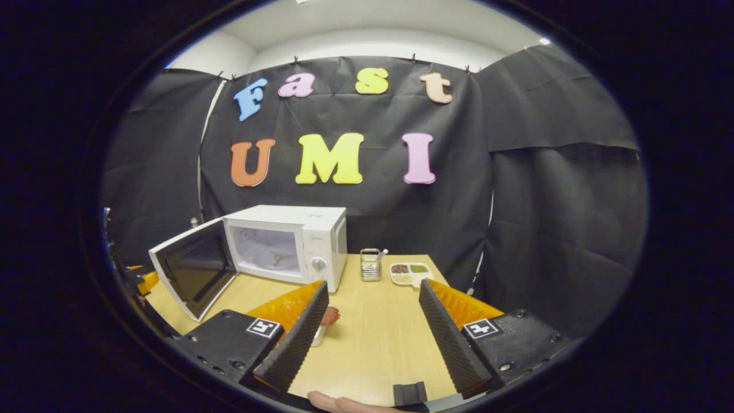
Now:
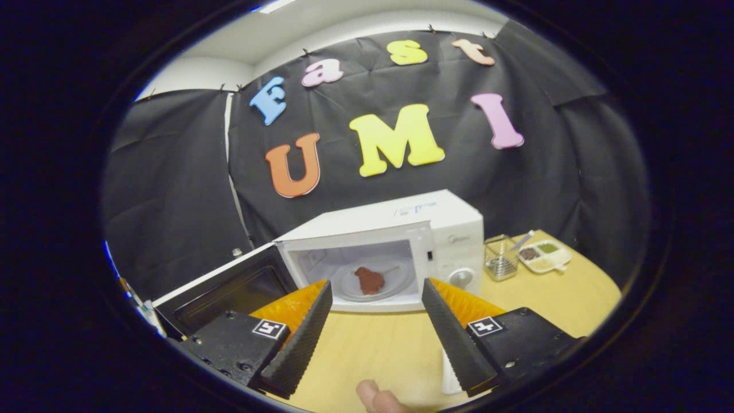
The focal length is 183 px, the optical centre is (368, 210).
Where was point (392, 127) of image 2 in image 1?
[329, 149]
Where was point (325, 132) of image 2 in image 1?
[280, 140]
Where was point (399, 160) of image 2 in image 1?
[326, 176]
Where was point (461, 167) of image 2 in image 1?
[373, 192]
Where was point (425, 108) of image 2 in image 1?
[361, 137]
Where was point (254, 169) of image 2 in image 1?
[219, 155]
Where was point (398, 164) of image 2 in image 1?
[324, 179]
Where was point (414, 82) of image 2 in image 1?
[363, 111]
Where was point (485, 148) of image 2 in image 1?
[397, 180]
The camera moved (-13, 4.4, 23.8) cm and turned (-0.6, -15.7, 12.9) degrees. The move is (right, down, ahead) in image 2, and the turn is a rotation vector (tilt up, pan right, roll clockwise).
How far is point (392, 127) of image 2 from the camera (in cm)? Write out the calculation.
Match in image 1: (329, 149)
Lens distortion: too large to triangulate
Depth by eye: about 69.0 cm
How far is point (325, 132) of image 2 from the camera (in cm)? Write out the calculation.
Match in image 1: (280, 140)
Lens distortion: too large to triangulate
Depth by eye: about 75.5 cm
